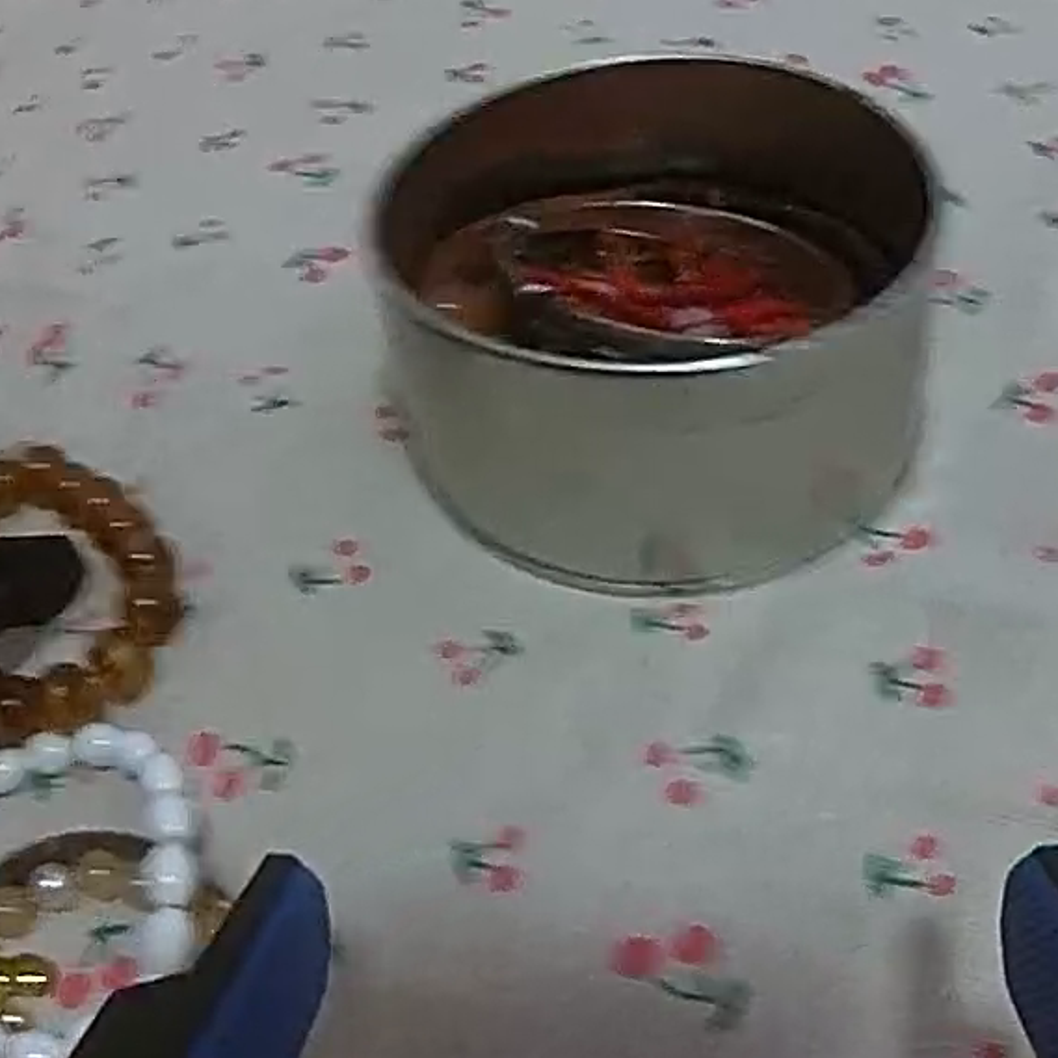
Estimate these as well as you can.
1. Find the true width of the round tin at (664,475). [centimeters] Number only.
8.1
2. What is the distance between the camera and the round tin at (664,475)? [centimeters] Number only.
16.7
